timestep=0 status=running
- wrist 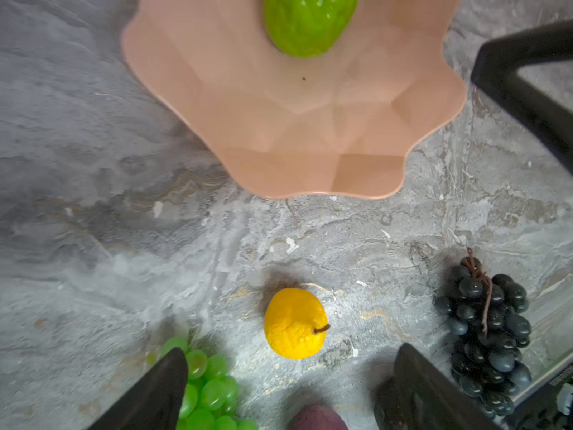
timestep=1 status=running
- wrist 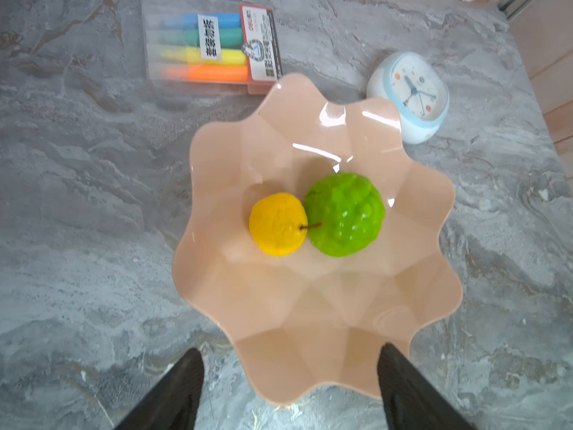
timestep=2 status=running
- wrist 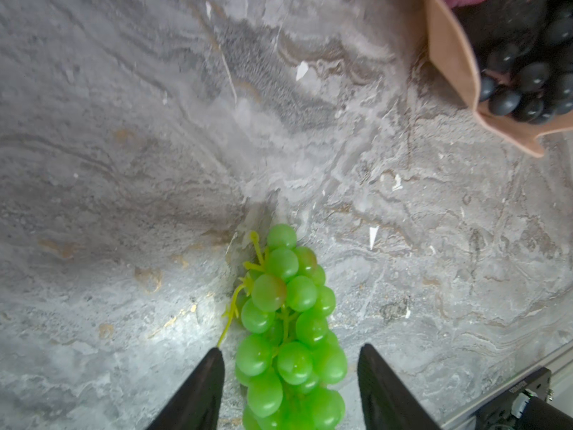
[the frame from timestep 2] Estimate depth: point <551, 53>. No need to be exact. Point <551, 53> sits about 18 cm away.
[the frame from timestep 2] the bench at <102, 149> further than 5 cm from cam Yes.
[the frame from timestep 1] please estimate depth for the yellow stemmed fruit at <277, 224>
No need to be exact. 19 cm, roughly.
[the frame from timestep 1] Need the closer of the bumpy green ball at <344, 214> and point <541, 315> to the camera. The bumpy green ball at <344, 214> is nearer.
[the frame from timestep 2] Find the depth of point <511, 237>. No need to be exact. It's about 30 cm away.
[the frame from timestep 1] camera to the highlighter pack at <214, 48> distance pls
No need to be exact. Somewhere near 25 cm.
